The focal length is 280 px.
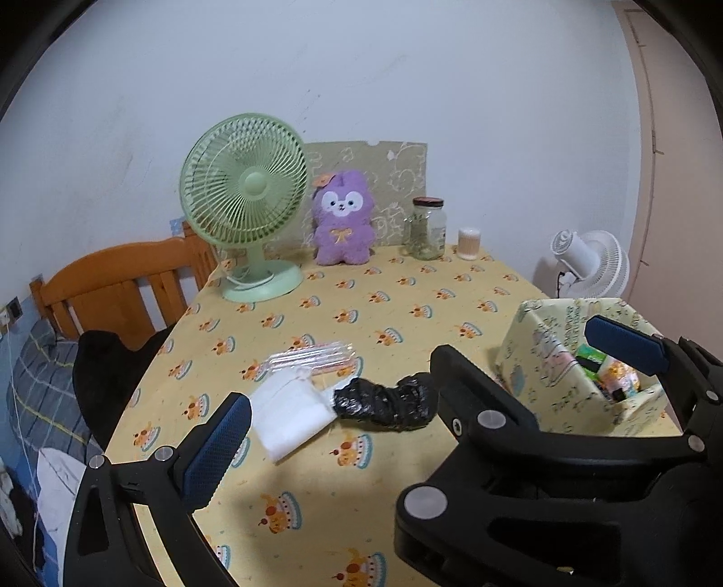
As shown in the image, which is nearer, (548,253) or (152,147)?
(152,147)

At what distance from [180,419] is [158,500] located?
10.34 inches

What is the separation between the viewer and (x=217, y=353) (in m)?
0.352

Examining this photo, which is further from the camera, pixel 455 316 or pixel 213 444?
pixel 455 316

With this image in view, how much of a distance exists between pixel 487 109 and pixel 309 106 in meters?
0.473

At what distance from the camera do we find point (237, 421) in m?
0.095

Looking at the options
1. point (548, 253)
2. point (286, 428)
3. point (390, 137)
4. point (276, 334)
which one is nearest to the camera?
point (286, 428)

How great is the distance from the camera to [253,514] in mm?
172

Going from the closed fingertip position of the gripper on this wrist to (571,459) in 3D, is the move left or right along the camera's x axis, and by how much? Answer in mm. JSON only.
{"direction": "right", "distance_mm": 42}

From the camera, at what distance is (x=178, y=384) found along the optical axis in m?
0.294

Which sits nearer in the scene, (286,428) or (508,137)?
(286,428)

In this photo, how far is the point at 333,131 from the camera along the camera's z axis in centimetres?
55.3

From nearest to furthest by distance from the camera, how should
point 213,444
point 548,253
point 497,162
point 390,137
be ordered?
point 213,444 < point 390,137 < point 497,162 < point 548,253

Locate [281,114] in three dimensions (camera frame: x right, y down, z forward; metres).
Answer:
(-0.195, -0.473, 0.508)

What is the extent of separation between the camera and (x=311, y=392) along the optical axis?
0.790 feet

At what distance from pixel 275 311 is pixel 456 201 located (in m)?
0.554

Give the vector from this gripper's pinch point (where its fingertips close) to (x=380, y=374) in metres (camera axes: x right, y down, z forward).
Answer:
(0.019, 0.033, 0.189)

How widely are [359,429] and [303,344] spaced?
0.158 metres

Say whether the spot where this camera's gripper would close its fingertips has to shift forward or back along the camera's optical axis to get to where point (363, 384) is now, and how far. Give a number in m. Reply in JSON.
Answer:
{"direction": "forward", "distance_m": 0.108}

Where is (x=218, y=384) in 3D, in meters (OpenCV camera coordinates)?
(-0.180, 0.084, 0.302)

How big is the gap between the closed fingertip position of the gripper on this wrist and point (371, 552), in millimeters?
139

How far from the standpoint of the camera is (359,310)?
44.3 cm

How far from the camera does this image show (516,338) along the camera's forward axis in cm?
25.8

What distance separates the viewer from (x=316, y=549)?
150 mm

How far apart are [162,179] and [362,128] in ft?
1.734

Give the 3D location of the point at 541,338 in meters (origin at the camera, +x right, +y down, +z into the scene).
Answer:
(0.159, 0.020, 0.213)

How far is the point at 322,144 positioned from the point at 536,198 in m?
0.657
